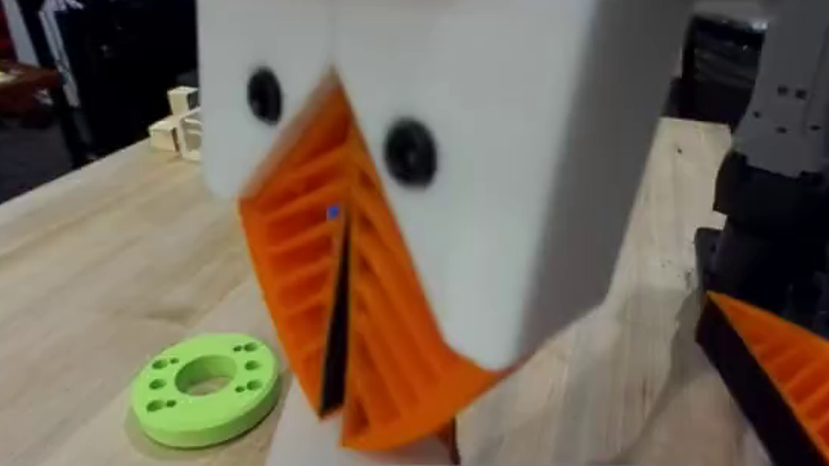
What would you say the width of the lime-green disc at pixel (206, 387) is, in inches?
3.5 in
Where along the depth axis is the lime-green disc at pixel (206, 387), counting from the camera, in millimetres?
375 mm
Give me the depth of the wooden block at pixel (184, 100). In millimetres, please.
729 mm
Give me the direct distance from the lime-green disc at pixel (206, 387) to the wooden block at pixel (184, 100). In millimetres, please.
496 mm
